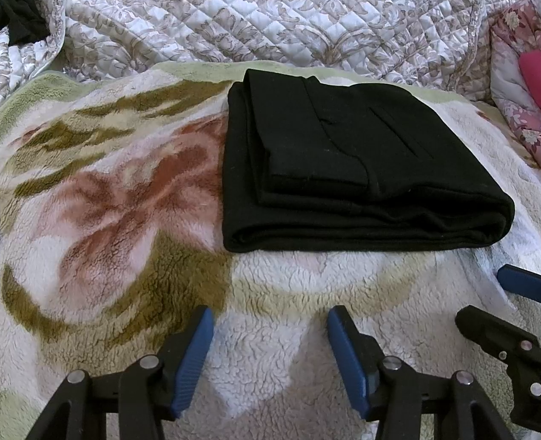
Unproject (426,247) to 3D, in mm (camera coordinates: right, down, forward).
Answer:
(95, 15, 137)

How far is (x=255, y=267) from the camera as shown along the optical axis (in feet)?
0.418

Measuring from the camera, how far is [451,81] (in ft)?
1.259

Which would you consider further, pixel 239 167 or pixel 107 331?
pixel 239 167

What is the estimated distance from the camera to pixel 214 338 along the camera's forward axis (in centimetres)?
10.4

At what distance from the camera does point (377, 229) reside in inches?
5.21

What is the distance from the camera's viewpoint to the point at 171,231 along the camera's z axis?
13.9 cm

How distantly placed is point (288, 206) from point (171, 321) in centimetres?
7.8

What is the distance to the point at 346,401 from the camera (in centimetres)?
8.7

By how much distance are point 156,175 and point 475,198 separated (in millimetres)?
213

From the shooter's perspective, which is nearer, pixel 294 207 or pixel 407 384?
pixel 407 384

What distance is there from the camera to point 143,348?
0.099m

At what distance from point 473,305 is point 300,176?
0.128 meters

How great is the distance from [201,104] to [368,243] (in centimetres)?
22.6

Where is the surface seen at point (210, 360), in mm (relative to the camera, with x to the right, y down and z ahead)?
(-26, 59, 98)

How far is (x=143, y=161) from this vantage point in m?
0.197

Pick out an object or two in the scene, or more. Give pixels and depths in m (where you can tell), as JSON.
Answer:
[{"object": "fleecy floral blanket", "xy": [102, 214], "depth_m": 0.165}, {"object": "quilted beige bedspread", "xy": [272, 6]}]

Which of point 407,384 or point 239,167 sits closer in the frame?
point 407,384
